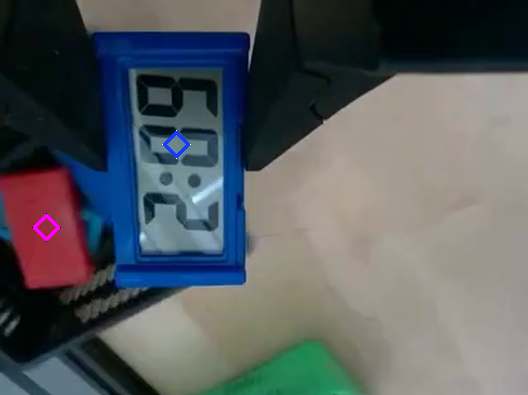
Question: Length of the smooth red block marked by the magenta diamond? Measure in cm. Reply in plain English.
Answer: My estimate is 6.3 cm.

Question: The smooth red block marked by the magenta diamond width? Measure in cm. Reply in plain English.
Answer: Just about 3.7 cm.

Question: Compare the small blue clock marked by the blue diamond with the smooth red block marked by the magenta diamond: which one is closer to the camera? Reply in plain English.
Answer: That's the small blue clock.

